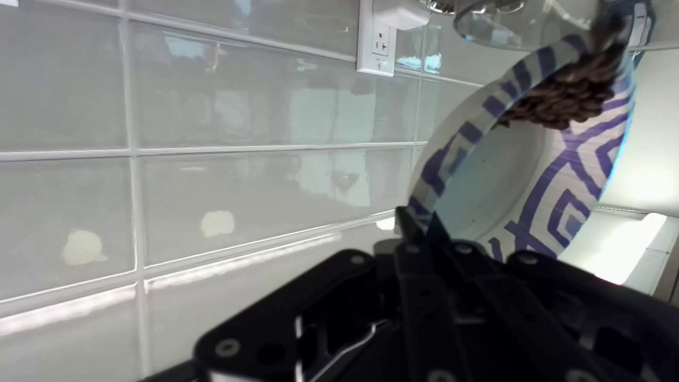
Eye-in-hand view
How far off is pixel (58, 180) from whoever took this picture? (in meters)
The camera is 0.274m from pixel (58, 180).
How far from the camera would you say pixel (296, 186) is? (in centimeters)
Pixel (296, 186) sits about 43.1cm away.
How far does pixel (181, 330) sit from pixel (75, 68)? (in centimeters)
Straight line: 23.5cm.
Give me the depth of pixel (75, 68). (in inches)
Approximately 10.7in.
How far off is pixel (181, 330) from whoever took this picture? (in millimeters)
360mm, roughly.
